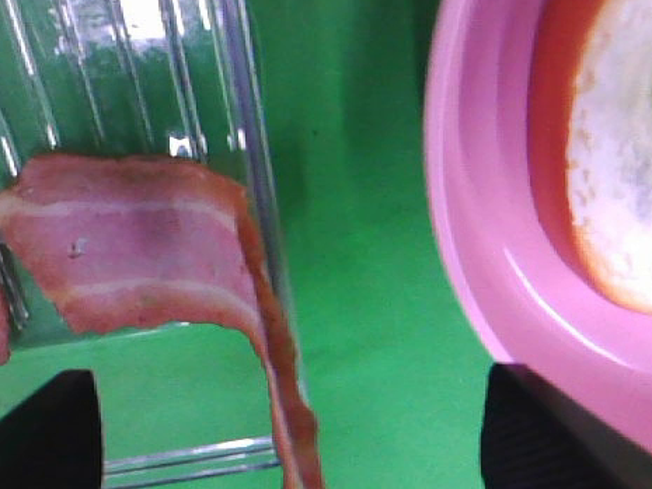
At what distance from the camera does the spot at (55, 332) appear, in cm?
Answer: 18.3 centimetres
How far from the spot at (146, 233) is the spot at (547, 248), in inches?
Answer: 3.9 inches
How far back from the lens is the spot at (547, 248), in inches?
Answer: 7.0 inches
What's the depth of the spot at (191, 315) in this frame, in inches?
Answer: 7.1 inches
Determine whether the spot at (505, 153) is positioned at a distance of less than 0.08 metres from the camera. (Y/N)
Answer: N
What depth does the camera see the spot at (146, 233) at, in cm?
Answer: 17.0 centimetres
